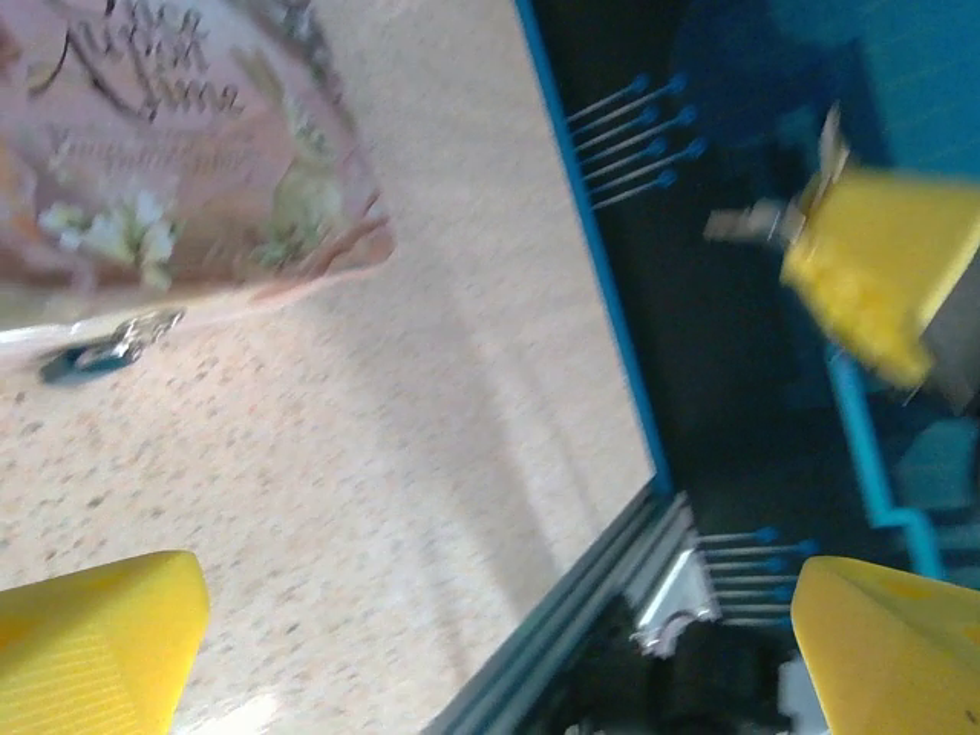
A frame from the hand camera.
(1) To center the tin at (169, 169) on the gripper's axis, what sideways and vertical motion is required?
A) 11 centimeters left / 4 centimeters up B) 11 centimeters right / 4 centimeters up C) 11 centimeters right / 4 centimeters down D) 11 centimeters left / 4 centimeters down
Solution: A
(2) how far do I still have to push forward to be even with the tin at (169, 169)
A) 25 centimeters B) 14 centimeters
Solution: B
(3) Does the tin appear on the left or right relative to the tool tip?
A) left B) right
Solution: A
